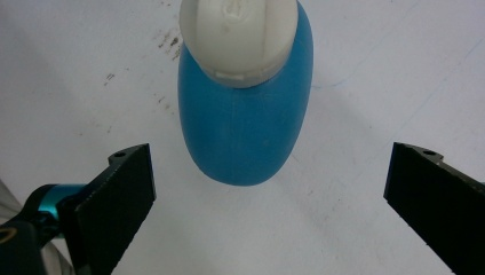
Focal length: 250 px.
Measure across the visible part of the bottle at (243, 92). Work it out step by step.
Physical span ~ 4.9 cm
Endpoints: (179, 92), (309, 92)
Span in the image = 309 - 179 = 130 px
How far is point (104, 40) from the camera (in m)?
0.279
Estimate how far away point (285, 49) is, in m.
0.065
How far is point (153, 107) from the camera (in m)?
0.265
